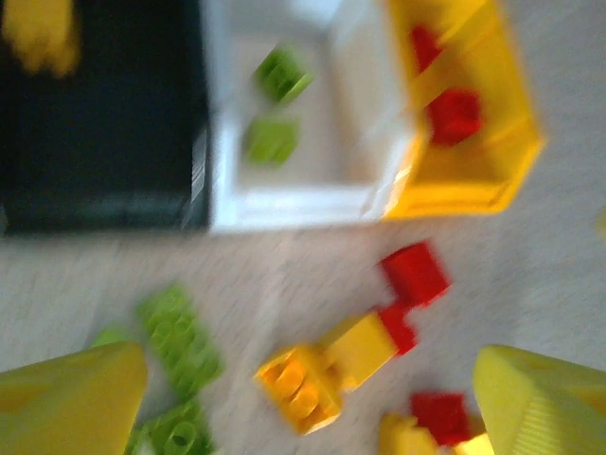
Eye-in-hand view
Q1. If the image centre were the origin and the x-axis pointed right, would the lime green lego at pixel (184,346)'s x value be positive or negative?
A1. negative

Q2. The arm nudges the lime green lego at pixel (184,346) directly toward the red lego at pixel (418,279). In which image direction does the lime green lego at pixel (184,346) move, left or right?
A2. right

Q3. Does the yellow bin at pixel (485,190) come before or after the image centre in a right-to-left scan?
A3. before

